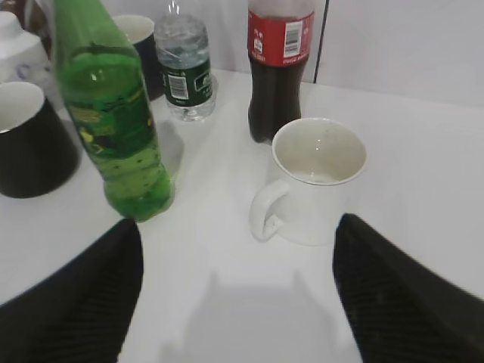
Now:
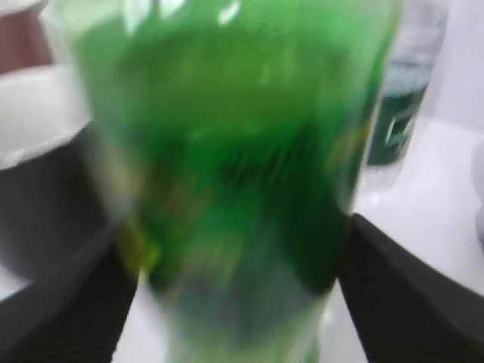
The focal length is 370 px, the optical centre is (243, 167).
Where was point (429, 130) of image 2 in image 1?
[230, 81]
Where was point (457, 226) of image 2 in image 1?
[235, 126]
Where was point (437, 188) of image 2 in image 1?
[229, 110]
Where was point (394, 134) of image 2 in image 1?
[197, 88]
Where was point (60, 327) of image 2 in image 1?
on the gripper
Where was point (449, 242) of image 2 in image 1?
[231, 133]
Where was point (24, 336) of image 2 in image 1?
on the gripper
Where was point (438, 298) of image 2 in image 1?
on the gripper
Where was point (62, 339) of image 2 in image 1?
on the gripper
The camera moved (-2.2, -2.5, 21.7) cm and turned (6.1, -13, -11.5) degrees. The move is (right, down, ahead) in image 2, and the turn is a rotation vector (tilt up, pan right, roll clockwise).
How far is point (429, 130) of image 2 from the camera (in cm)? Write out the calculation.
In image 1: (230, 81)
Lens distortion: small
Corrected for the turn = (230, 81) rotated by (-6.1, 13, 11.5) degrees = (328, 128)
Disparity in x = 328 − 429 = -101 px
Pixels from centre = 328 − 243 = 85 px
Depth = (focal length × move right − pixels from centre × move ahead) / disparity = (370 × (-2.2) − 85 × 21.7) / (-101) = (-814 − 1844.5) / (-101) = -2658.5 / (-101) = 26.3 cm
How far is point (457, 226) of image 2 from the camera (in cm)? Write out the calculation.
In image 1: (235, 126)
Lens distortion: small
Corrected for the turn = (235, 126) rotated by (-6.1, 13, 11.5) degrees = (324, 173)
Disparity in x = 324 − 457 = -133 px
Pixels from centre = 324 − 243 = 81 px
Depth = (focal length × move right − pixels from centre × move ahead) / disparity = (370 × (-2.2) − 81 × 21.7) / (-133) = (-814 − 1757.7) / (-133) = -2571.7 / (-133) = 19.3 cm
